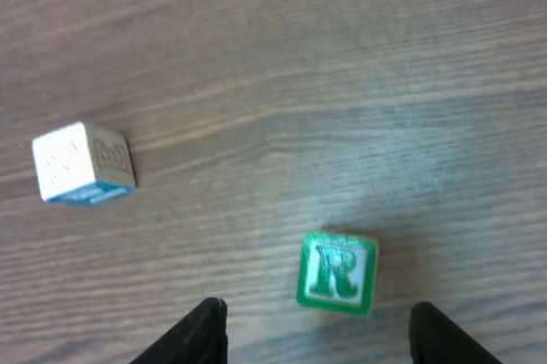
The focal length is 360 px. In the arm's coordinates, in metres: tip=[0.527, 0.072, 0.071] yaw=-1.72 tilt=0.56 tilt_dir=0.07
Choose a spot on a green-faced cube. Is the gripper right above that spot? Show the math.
Green-faced cube: at (338, 256)
Where the gripper would land: (345, 290)
Error right in the picture ≈ -0.002 m
Error up in the picture ≈ 0.014 m
Picture right, in the arm's axes = (cos(yaw), sin(yaw)) = (cos(-1.72), sin(-1.72)) = (-0.149, -0.989)
Picture up, in the arm's axes = (-sin(yaw), cos(yaw)) = (0.989, -0.149)
Move = error right × picture right + error up × picture up = -0.002 × (-0.149, -0.989) + 0.014 × (0.989, -0.149) = (0.014, 0.000) m
Target = tip + move = (0.527, 0.072) + (0.014, 0.000) = (0.541, 0.072) m
Distance to move = √(0.014² + 0.000²) = 0.014 m
Lined up (within 0.02 m)? 0.014 < 0.02, so yes
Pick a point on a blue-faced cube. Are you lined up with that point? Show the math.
Blue-faced cube: at (82, 155)
Where the gripper would land: (345, 290)
Error right in the picture ≈ -0.123 m
Error up in the picture ≈ 0.057 m
Picture right, in the arm's axes = (cos(yaw), sin(yaw)) = (cos(-1.72), sin(-1.72)) = (-0.149, -0.989)
Picture up, in the arm's axes = (-sin(yaw), cos(yaw)) = (0.989, -0.149)
Move = error right × picture right + error up × picture up = -0.123 × (-0.149, -0.989) + 0.057 × (0.989, -0.149) = (0.075, 0.113) m
Target = tip + move = (0.527, 0.072) + (0.075, 0.113) = (0.602, 0.185) m
Distance to move = √(0.075² + 0.113²) = 0.136 m
Lined up (within 0.02 m)? 0.136 ≥ 0.02, so no
